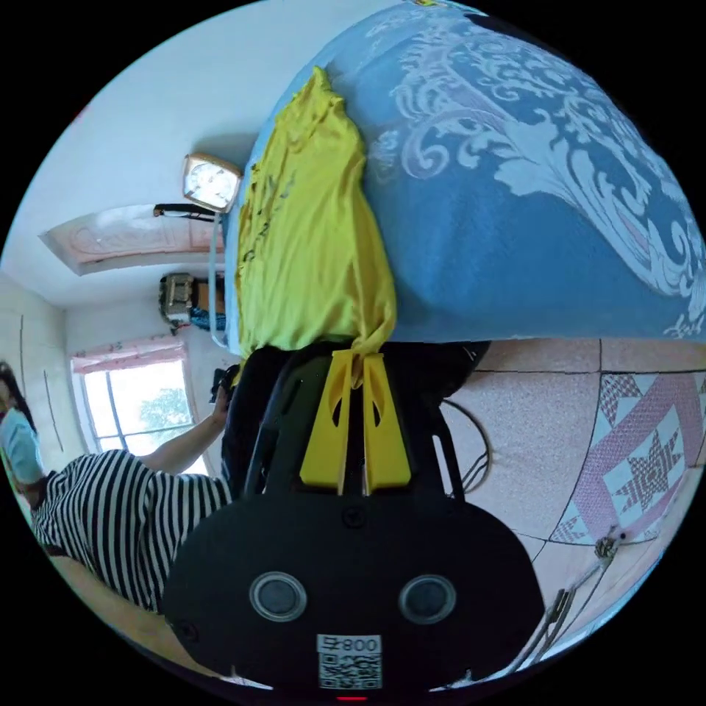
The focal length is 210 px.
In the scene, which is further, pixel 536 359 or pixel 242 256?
pixel 242 256

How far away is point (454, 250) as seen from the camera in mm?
125

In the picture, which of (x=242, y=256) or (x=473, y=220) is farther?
(x=242, y=256)

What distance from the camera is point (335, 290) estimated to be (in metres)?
0.232

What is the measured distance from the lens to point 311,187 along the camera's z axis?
0.833 feet

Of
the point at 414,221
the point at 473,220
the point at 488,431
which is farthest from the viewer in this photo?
the point at 488,431

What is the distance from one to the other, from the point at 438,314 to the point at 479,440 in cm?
74.2

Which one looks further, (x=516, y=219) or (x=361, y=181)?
(x=361, y=181)

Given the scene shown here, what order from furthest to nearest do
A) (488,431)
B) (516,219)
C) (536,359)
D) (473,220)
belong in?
(488,431), (536,359), (473,220), (516,219)

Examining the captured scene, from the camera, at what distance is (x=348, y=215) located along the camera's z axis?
18.1cm

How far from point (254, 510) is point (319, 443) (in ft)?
0.104

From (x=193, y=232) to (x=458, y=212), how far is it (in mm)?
2479

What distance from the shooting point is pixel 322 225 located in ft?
0.779

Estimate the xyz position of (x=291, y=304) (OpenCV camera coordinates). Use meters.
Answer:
(-0.111, -0.092, 0.338)

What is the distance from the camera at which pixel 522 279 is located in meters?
0.099

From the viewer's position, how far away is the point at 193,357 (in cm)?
289.3

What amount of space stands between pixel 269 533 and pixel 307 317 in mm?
285

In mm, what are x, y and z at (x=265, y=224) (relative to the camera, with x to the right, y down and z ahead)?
(-236, -347, 444)

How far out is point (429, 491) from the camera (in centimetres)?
5.4

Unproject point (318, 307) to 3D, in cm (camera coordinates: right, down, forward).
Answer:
(-5.2, -6.9, 27.2)

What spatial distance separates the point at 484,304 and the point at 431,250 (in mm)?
57

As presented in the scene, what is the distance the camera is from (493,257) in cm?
10.7
